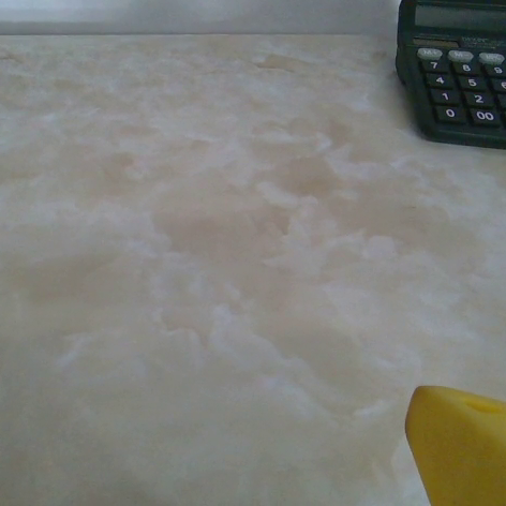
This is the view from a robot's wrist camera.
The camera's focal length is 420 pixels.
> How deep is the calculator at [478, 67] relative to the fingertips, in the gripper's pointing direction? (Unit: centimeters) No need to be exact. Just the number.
26
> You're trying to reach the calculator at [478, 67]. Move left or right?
right
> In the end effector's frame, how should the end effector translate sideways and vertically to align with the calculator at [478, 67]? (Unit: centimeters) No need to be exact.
right 20, then up 6
